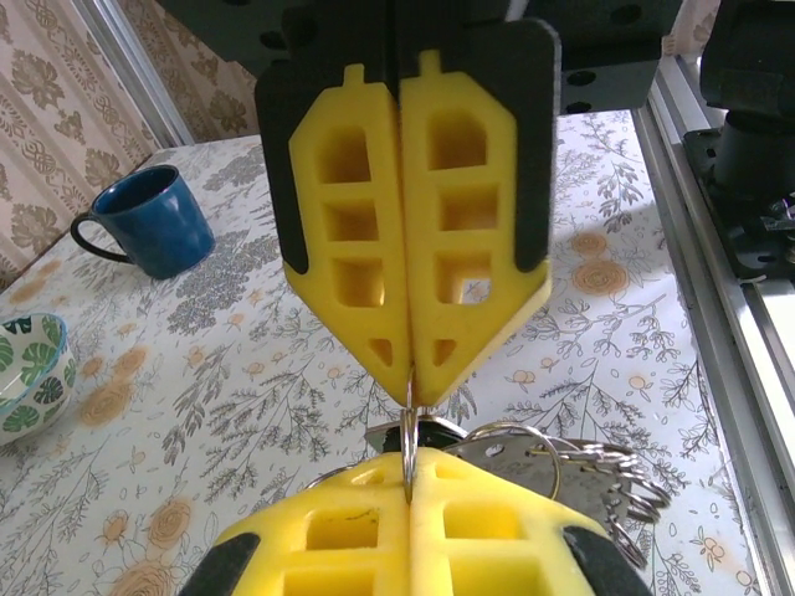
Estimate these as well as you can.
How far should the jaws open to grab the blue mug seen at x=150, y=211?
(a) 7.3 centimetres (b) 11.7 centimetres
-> b
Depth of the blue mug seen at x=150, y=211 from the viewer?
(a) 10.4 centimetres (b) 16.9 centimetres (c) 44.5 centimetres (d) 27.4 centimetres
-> c
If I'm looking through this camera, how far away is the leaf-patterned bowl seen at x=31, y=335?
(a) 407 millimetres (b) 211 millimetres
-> a
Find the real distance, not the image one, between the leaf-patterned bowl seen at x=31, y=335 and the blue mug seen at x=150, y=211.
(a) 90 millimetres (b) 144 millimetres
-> b
